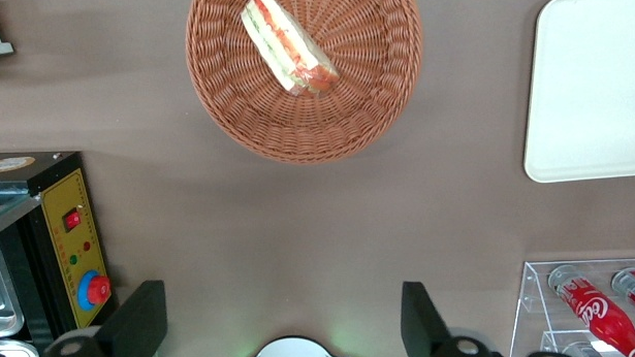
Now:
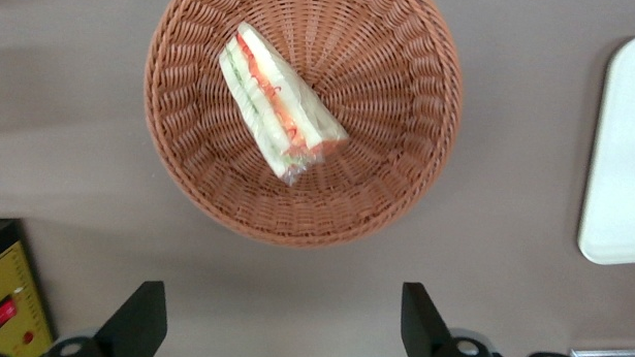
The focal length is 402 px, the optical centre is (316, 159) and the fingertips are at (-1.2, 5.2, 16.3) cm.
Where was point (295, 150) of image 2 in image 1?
[299, 71]
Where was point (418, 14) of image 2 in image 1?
out of view
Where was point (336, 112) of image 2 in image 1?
[329, 57]
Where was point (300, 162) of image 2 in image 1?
[303, 82]
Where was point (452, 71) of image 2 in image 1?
[414, 20]
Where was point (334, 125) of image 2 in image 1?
[328, 61]
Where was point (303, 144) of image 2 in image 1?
[304, 67]
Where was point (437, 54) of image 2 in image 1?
[403, 8]
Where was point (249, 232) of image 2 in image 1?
[263, 151]
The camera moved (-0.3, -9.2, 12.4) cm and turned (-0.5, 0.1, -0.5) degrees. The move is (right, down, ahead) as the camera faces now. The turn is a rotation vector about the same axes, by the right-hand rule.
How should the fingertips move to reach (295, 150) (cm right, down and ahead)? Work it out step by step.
Match in image 1: (299, 71)
Lens distortion: small
Corrected for the turn = (299, 71) rotated by (0.5, -0.1, 0.5) degrees = (299, 67)
Shift in y = 67 − 150 = -83 px
Pixels from centre = 67 − 159 = -92 px
Depth = (focal length × move down − pixels from centre × move ahead) / shift = (402 × (-9.2) − (-92) × 12.4) / (-83) = (-3698.4 − (-1140.8)) / (-83) = -2557.6 / (-83) = 30.8 cm
Right of the camera = (x − centre x) × depth / focal length = (295 − 316) × 30.8 / 402 = -1.6 cm
Down from the camera = (y − centre y) × depth / focal length = (150 − 159) × 30.8 / 402 = -0.7 cm
Offset = (right, down, depth) − fingertips = (-1.6, -0.7, 30.8) − (-1.2, 5.2, 16.3) = (-0.4, -5.9, 14.5) cm
Would closing now pinch that exact spot? no
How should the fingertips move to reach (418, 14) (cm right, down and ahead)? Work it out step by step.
Match in image 1: out of view, so can't triangulate
Estimated depth ≈ 33.6 cm
Right of the camera = (x − centre x) × depth / focal length = (418 − 316) × 33.6 / 402 = 8.5 cm
Down from the camera = (y − centre y) × depth / focal length = (14 − 159) × 33.6 / 402 = -12.1 cm
Offset = (right, down, depth) − fingertips = (8.5, -12.1, 33.6) − (-1.2, 5.2, 16.3) = (9.7, -17.3, 17.3) cm
Would closing now pinch that exact spot? no
